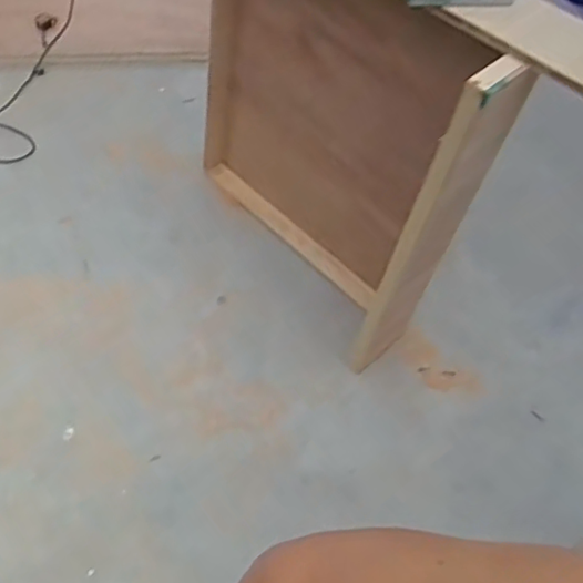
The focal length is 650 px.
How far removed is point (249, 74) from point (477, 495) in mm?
1159

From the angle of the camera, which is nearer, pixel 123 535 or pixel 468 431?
pixel 123 535

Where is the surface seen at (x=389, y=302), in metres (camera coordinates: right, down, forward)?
(0.231, 0.021, 1.608)

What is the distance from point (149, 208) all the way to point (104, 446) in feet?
2.171

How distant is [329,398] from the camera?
5.522 ft

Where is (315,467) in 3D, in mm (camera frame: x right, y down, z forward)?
(51, 409, 1590)

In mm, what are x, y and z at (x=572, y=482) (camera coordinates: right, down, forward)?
(646, 438, 1646)

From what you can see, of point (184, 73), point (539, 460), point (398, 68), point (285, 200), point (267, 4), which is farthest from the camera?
point (184, 73)

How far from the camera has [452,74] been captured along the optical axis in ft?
3.991

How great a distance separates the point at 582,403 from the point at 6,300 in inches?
58.75

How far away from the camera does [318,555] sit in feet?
1.120

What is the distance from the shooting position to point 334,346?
5.692ft

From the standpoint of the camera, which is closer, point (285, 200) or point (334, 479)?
point (334, 479)

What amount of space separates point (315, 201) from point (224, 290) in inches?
13.45

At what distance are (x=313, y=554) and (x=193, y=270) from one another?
1461 millimetres

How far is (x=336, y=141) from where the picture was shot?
1.584 metres

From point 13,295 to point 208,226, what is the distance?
546mm

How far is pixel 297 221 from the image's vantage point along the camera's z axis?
72.87 inches

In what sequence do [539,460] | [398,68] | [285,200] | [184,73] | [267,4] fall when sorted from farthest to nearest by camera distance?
1. [184,73]
2. [285,200]
3. [539,460]
4. [267,4]
5. [398,68]

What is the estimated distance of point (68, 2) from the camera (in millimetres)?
2242

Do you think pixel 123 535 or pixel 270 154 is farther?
pixel 270 154

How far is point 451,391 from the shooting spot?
1729 mm

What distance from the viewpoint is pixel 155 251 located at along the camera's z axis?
1800 millimetres
